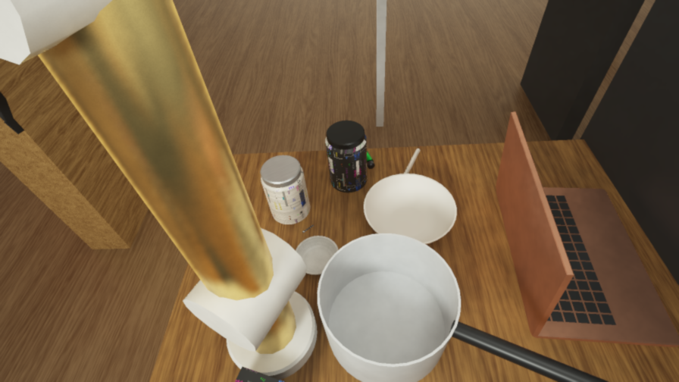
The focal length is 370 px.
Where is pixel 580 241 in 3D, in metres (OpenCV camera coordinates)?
(0.437, 0.091, 0.670)

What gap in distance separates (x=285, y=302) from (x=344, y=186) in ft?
1.164

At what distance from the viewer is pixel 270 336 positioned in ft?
1.684

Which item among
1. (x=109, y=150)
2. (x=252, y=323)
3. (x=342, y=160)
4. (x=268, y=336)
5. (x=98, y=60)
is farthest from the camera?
(x=342, y=160)

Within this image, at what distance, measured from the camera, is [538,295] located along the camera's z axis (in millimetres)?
534

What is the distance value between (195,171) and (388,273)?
1.518ft

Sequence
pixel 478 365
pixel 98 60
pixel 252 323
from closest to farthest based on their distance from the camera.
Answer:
pixel 98 60 → pixel 252 323 → pixel 478 365

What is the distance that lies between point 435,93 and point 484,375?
1.973 meters

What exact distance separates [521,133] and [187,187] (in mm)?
524

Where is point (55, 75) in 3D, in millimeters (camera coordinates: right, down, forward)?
(-165, -67, 215)

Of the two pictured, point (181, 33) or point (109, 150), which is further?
point (109, 150)

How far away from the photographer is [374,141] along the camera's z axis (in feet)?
6.631

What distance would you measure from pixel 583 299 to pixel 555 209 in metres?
0.187

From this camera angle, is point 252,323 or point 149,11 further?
point 252,323

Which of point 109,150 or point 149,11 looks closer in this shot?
point 149,11

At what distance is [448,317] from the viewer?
1.863ft

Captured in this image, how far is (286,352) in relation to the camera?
0.555m

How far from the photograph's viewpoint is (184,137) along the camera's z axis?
0.839ft

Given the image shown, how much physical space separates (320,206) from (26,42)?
63.7 cm

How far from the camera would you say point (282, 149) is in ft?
6.654

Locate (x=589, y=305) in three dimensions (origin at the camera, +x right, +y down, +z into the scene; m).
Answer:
(0.400, 0.183, 0.592)

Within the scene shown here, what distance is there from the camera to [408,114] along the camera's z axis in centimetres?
215.5

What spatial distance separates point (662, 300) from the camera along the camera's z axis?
0.602 metres
